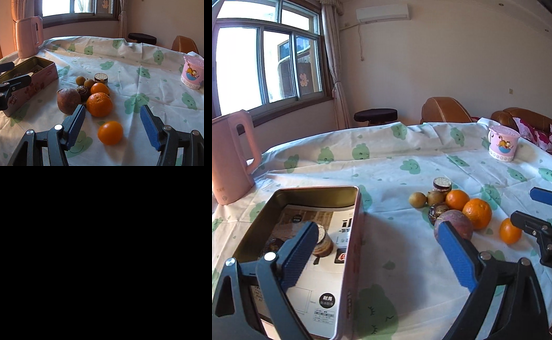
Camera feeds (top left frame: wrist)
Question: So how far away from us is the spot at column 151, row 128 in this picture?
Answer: 77 millimeters, roughly.

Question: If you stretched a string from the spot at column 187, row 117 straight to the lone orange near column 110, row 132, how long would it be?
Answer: Around 174 millimeters.

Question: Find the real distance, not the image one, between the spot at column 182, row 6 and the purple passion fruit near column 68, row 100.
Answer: 2573 millimeters or so.

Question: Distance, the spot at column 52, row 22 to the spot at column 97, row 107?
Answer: About 1377 millimeters, straight-line.

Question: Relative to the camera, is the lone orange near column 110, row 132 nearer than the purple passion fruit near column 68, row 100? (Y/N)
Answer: Y

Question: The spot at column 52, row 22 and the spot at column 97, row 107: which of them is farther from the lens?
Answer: The spot at column 52, row 22, by depth.

